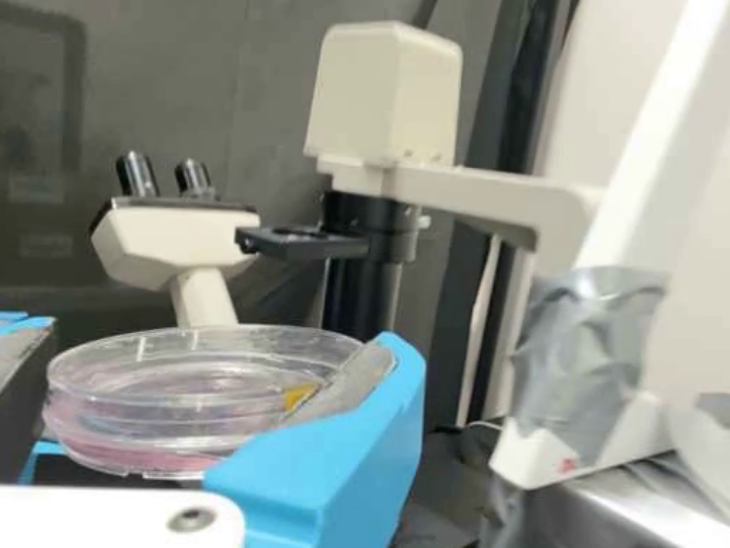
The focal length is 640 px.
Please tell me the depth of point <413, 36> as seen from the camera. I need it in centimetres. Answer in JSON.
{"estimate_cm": 32.2}
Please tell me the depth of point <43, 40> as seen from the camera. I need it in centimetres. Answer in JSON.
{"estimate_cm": 60.8}
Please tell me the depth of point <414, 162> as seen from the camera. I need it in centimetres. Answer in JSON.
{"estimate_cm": 33.1}
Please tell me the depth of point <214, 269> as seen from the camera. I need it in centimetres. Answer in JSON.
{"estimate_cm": 51.4}
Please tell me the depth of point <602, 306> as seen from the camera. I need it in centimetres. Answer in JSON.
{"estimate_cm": 23.5}
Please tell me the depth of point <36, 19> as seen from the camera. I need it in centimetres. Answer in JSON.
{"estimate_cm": 59.9}
